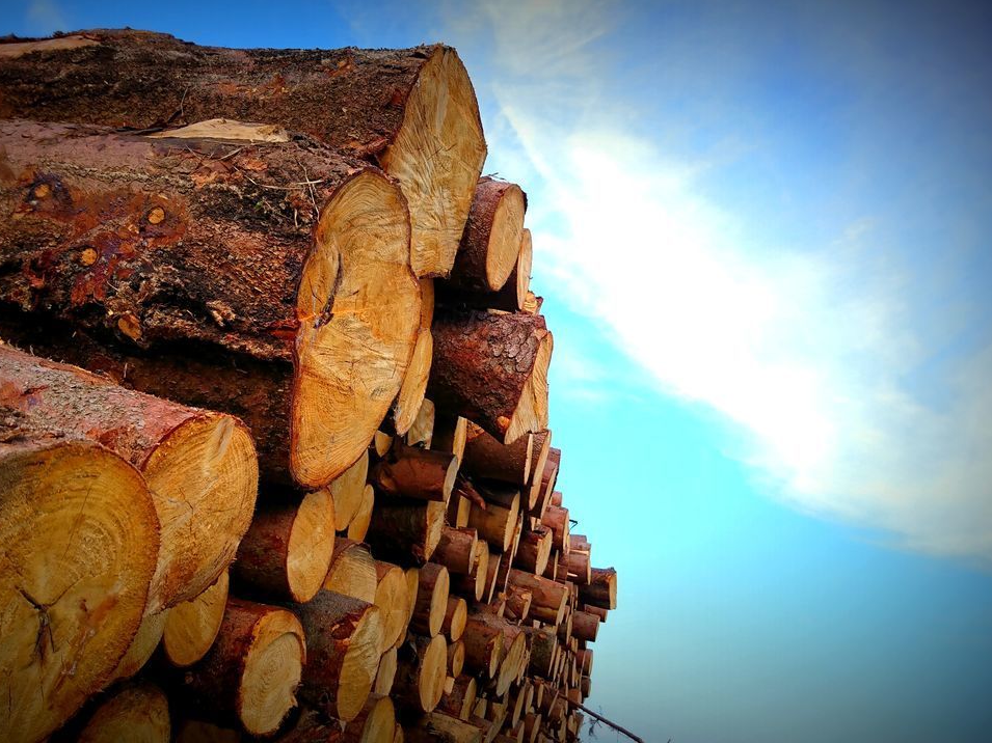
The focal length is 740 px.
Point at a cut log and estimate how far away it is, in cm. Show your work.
Location: (492, 369)
Edge pixels: (446, 313), (540, 430)
Size in the image = √((540 − 446)² + (430 − 313)²) = 150 px
True size ≈ 30.3 cm
Distance = focal length × true size / size in the image = 740 × 30.3 / 150 = 149.5 cm
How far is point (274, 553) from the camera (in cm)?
114.5
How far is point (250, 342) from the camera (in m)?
0.94
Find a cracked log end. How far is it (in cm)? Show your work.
Location: (352, 327)
Edge pixels: (321, 487), (379, 173)
Size in the image = √((379 − 321)² + (487 − 173)²) = 319 px
True size ≈ 45.7 cm
Distance = focal length × true size / size in the image = 740 × 45.7 / 319 = 106.0 cm
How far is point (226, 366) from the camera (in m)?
0.97
